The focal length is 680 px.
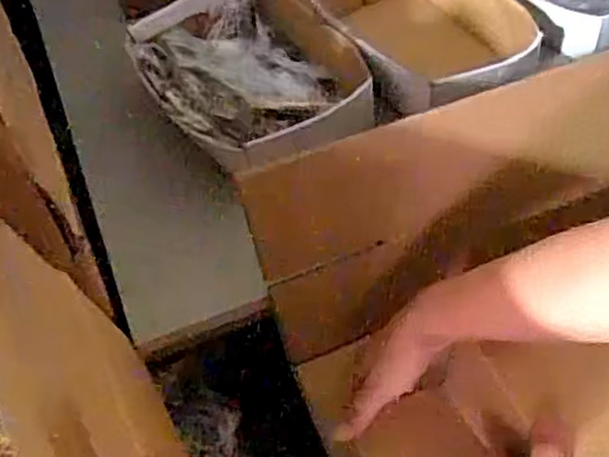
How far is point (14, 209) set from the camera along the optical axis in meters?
0.51

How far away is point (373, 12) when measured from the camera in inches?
32.79

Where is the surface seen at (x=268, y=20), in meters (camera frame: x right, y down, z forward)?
(-0.034, -0.227, 0.773)

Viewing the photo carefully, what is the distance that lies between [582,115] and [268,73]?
328 mm

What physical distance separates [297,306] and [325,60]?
0.892ft

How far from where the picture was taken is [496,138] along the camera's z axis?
617mm

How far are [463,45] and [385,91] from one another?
0.635ft

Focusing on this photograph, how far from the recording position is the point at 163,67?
0.76 m

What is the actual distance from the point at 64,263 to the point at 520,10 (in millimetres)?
556

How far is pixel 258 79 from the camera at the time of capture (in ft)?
2.45

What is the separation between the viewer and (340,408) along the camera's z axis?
55.0cm

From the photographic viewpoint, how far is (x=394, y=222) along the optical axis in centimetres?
62.1

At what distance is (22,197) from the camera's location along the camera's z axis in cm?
51.4

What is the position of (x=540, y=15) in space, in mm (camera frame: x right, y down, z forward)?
(271, -241, 761)

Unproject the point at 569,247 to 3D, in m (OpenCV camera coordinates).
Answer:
(0.172, 0.013, 0.424)

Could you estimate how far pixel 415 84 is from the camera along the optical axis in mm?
674
